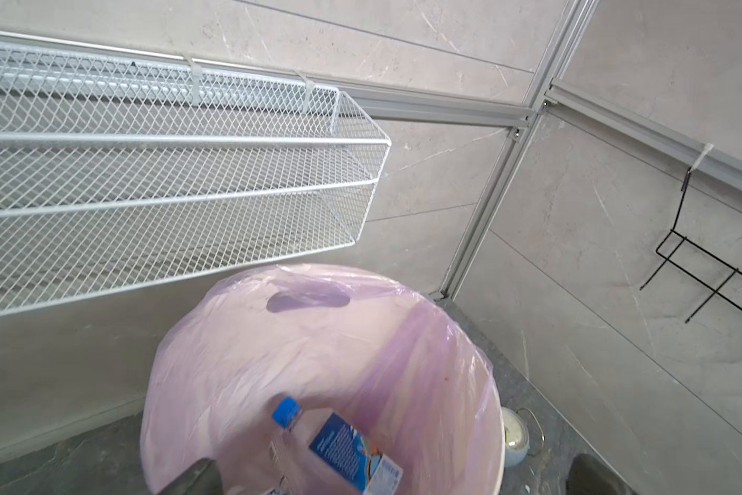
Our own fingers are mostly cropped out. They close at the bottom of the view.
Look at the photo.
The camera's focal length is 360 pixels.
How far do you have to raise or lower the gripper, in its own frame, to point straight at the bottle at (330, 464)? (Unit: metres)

down: 0.277 meters

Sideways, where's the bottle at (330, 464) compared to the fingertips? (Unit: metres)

left: 0.073 meters

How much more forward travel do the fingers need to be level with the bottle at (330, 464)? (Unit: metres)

0.216 meters

